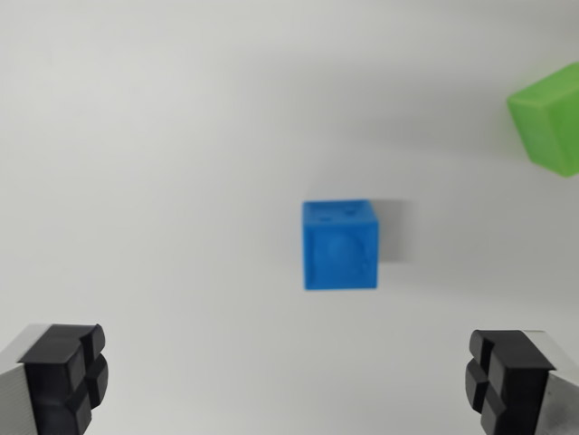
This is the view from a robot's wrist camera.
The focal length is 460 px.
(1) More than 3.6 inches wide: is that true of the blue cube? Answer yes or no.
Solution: no
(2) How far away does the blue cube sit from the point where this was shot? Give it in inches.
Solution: 12.8 inches
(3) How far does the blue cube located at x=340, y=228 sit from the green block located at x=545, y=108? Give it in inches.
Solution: 6.0 inches
